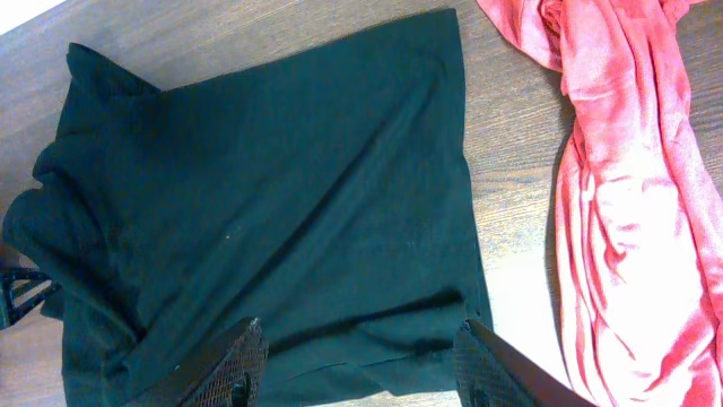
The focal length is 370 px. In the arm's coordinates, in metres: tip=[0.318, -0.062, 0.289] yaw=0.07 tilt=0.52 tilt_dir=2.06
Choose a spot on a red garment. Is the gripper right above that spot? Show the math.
Red garment: pixel (638, 207)
Going straight down, the gripper lands at: (423, 248)
Offset right in the image ≈ 0.189 m
Offset up in the image ≈ 0.043 m
Image right, in the arm's axes = (cos(yaw), sin(yaw)) = (cos(0.07), sin(0.07)) = (0.998, 0.070)
Image up, in the arm's axes = (-sin(yaw), cos(yaw)) = (-0.070, 0.998)
Move = offset right × image right + offset up × image up = 0.189 × (0.998, 0.070) + 0.043 × (-0.070, 0.998) = (0.186, 0.056) m
Target = tip + move = (0.318, -0.062) + (0.186, 0.056) = (0.504, -0.006) m
Length of the move = √(0.186² + 0.056²) = 0.194 m
Lined up (within 0.02 m)? 0.194 ≥ 0.02, so no
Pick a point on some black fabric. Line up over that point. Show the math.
Black fabric: pixel (254, 192)
Going straight down, the gripper lands at: (423, 248)
Offset right in the image ≈ -0.193 m
Offset up in the image ≈ 0.060 m
Image right, in the arm's axes = (cos(yaw), sin(yaw)) = (cos(0.07), sin(0.07)) = (0.998, 0.070)
Image up, in the arm's axes = (-sin(yaw), cos(yaw)) = (-0.070, 0.998)
Move = offset right × image right + offset up × image up = -0.193 × (0.998, 0.070) + 0.060 × (-0.070, 0.998) = (-0.197, 0.046) m
Target = tip + move = (0.318, -0.062) + (-0.197, 0.046) = (0.121, -0.016) m
Length of the move = √((-0.197)² + 0.046²) = 0.202 m
Lined up before moving (within 0.02 m)? 0.202 ≥ 0.02, so no
